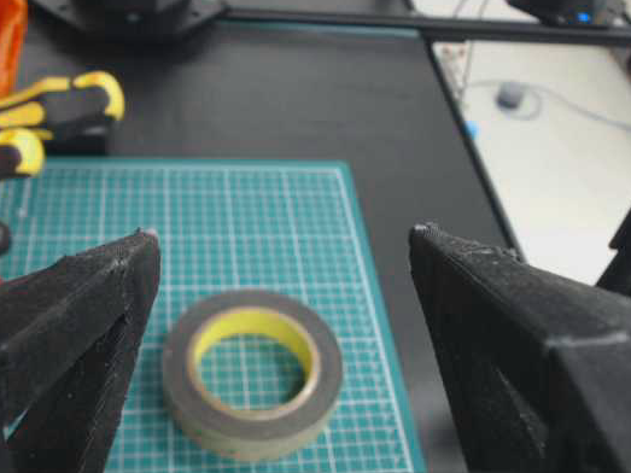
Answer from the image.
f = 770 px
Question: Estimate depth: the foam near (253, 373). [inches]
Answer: 20.5 in

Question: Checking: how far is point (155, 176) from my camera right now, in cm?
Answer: 63.1 cm

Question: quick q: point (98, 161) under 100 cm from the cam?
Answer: yes

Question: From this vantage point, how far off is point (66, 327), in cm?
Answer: 11.0 cm

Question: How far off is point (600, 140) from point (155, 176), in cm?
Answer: 167.5 cm

